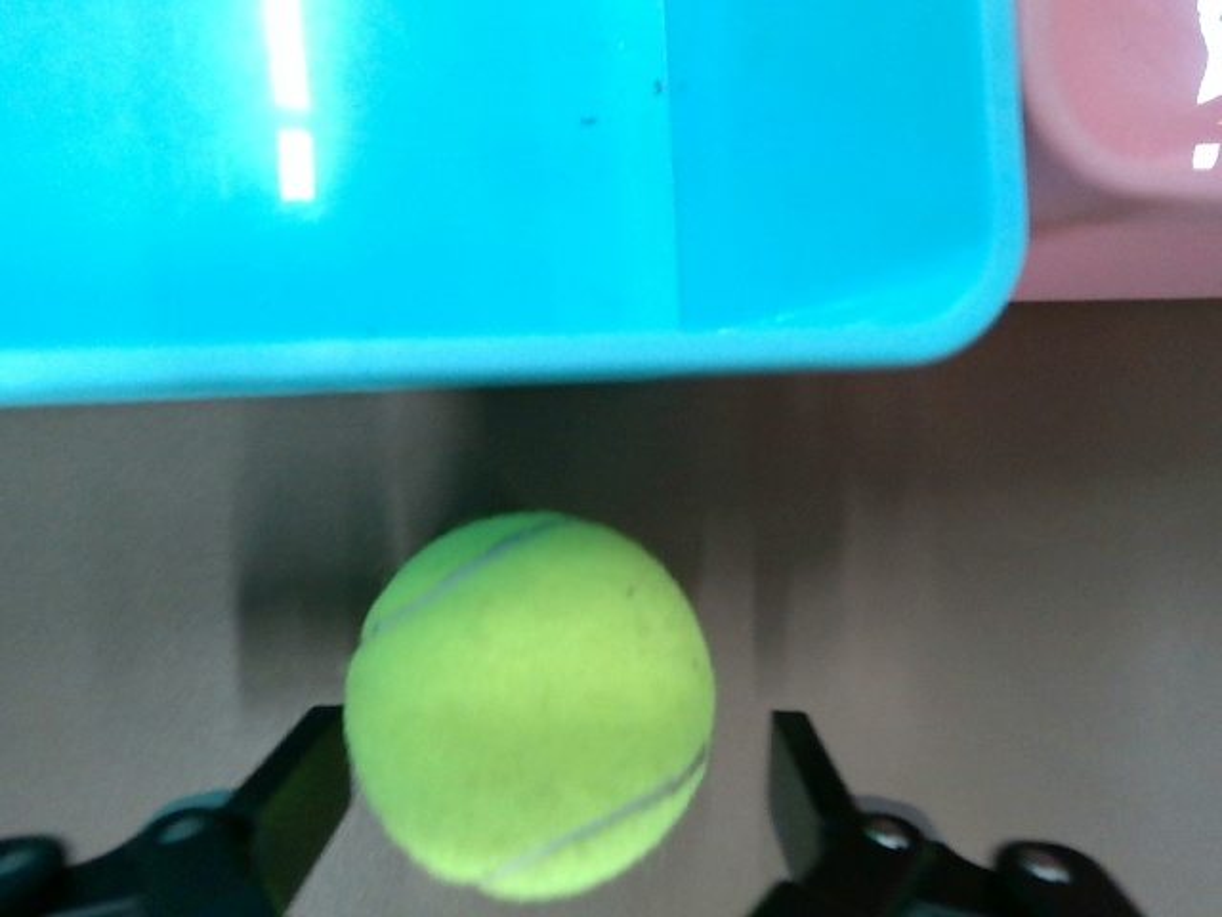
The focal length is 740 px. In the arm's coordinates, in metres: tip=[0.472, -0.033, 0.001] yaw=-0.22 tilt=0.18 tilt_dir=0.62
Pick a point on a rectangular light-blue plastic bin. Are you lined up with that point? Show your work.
Rectangular light-blue plastic bin: pixel (264, 195)
Spot straight below the gripper: (567, 730)
Gap right in the image ≈ -0.066 m
Gap up in the image ≈ 0.121 m
Image right, in the arm's axes = (cos(yaw), sin(yaw)) = (cos(-0.22), sin(-0.22)) = (0.976, -0.218)
Image up, in the arm's axes = (-sin(yaw), cos(yaw)) = (0.218, 0.976)
Move = gap right × image right + gap up × image up = -0.066 × (0.976, -0.218) + 0.121 × (0.218, 0.976) = (-0.038, 0.132) m
Target = tip + move = (0.472, -0.033) + (-0.038, 0.132) = (0.434, 0.099) m
Length of the move = √((-0.038)² + 0.132²) = 0.137 m
Lined up (within 0.02 m)? 0.137 ≥ 0.02, so no
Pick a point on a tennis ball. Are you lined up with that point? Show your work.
Tennis ball: pixel (527, 711)
Spot straight below the gripper: (567, 730)
Gap right in the image ≈ -0.009 m
Gap up in the image ≈ 0.021 m
Image right, in the arm's axes = (cos(yaw), sin(yaw)) = (cos(-0.22), sin(-0.22)) = (0.976, -0.218)
Image up, in the arm's axes = (-sin(yaw), cos(yaw)) = (0.218, 0.976)
Move = gap right × image right + gap up × image up = -0.009 × (0.976, -0.218) + 0.021 × (0.218, 0.976) = (-0.004, 0.022) m
Target = tip + move = (0.472, -0.033) + (-0.004, 0.022) = (0.468, -0.011) m
Length of the move = √((-0.004)² + 0.022²) = 0.022 m
Lined up (within 0.02 m)? 0.022 ≥ 0.02, so no
